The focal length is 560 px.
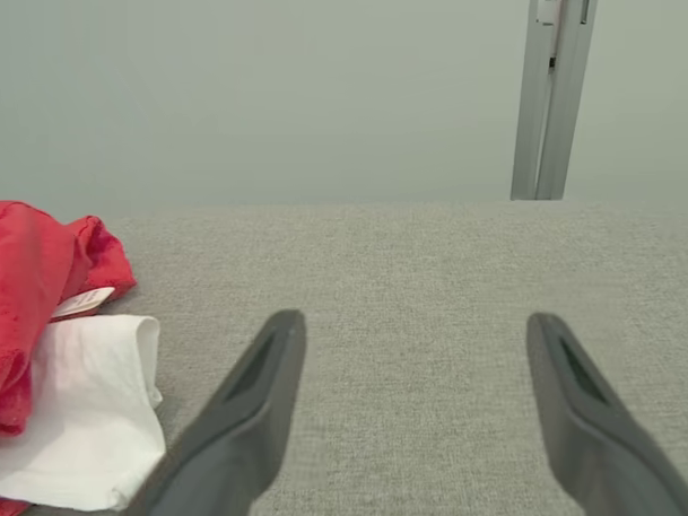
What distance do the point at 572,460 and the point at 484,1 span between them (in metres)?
0.664

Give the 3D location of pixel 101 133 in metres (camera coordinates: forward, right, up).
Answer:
(0.760, -0.314, 0.161)

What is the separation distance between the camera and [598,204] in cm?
43.4

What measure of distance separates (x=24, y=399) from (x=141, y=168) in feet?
1.947

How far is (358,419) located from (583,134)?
60.4 centimetres

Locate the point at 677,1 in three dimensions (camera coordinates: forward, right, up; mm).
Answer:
(619, 388, 300)

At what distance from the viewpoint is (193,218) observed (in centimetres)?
45.4

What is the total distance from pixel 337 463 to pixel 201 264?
0.193 metres

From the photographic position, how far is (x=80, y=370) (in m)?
0.239

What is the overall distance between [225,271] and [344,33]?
0.423 metres

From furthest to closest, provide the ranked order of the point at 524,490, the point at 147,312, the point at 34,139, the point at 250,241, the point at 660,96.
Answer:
the point at 34,139
the point at 660,96
the point at 250,241
the point at 147,312
the point at 524,490

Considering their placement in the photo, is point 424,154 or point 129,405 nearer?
point 129,405

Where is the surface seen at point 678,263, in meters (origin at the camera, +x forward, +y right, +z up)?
(0.329, 0.212, -0.003)

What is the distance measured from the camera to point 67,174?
79.2 centimetres

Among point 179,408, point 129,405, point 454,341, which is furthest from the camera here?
point 454,341

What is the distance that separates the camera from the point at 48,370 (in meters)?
0.242

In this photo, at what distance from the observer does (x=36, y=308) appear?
238 millimetres

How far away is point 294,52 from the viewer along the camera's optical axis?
0.687 meters

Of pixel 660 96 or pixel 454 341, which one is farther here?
pixel 660 96

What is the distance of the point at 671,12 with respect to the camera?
62.5cm

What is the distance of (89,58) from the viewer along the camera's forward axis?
71.1cm

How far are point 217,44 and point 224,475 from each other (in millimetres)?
694
